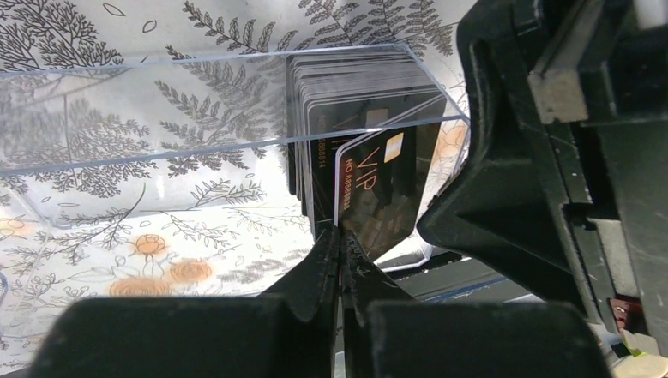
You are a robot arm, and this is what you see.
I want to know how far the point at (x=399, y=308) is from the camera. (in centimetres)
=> 3 centimetres
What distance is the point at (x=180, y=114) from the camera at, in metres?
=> 0.17 metres
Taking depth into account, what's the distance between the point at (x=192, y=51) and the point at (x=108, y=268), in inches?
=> 7 inches
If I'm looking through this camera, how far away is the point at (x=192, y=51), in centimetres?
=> 15 centimetres
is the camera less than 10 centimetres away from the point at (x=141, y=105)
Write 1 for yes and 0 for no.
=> 0
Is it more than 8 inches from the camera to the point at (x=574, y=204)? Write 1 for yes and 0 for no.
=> 0
